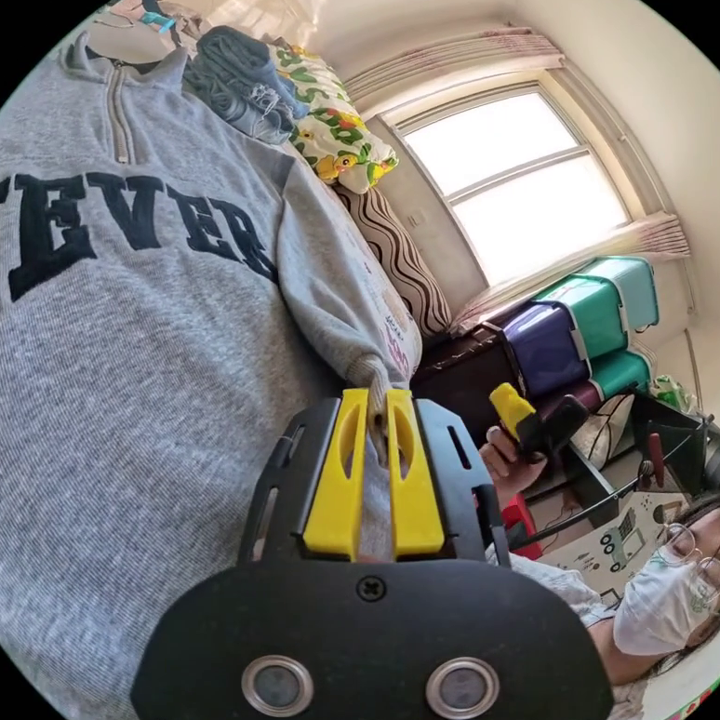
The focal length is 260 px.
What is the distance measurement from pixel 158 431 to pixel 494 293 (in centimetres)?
194.4

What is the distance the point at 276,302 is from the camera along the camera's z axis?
24.9 cm

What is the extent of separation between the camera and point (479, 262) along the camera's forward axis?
5.926 ft

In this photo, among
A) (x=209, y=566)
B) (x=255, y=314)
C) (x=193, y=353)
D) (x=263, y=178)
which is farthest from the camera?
(x=263, y=178)

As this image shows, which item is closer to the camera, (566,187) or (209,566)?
(209,566)

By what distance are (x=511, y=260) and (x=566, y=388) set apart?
118.0 centimetres

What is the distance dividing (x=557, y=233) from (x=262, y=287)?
2.512 m

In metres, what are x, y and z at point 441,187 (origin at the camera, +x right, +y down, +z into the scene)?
(0.667, -1.494, 1.918)

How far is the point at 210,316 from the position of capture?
0.546ft

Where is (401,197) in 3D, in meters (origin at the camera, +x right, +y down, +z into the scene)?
(0.301, -1.267, 1.814)

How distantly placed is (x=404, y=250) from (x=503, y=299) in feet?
2.464

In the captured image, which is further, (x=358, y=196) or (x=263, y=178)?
(x=358, y=196)

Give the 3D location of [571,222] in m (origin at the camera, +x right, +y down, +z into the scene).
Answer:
(1.800, -1.251, 1.643)

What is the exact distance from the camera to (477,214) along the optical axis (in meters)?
1.897

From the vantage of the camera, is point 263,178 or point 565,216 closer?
point 263,178

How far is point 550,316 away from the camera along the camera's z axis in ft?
3.832

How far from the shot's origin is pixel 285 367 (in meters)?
0.218

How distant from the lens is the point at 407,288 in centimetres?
156.1

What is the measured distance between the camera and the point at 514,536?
0.748 metres

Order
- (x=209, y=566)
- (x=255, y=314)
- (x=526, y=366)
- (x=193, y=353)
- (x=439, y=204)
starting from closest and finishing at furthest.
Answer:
(x=209, y=566)
(x=193, y=353)
(x=255, y=314)
(x=526, y=366)
(x=439, y=204)

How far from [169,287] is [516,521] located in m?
1.214

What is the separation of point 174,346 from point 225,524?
0.101m

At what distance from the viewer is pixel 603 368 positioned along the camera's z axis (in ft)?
3.623
